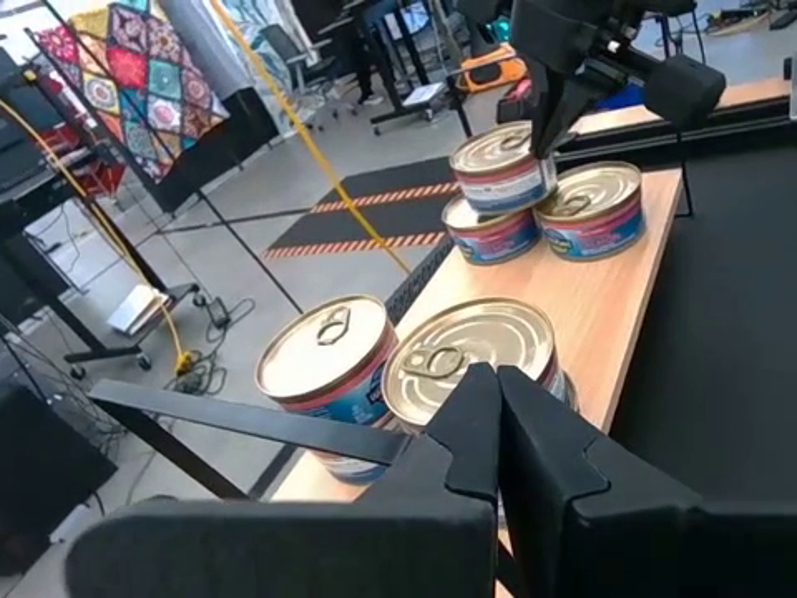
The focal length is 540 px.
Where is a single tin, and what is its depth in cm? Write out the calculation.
Position in the image: (591, 210)
Endpoints: (535, 216), (643, 208)
Span in the image = √((643 - 535)² + (216 - 208)²) = 108 px
Physical span ≈ 8.4 cm
Depth = focal length · physical span / span in the image = 540 · 8.4 / 108 = 42.0 cm
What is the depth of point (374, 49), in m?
3.950
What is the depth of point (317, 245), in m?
3.067
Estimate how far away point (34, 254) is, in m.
2.678
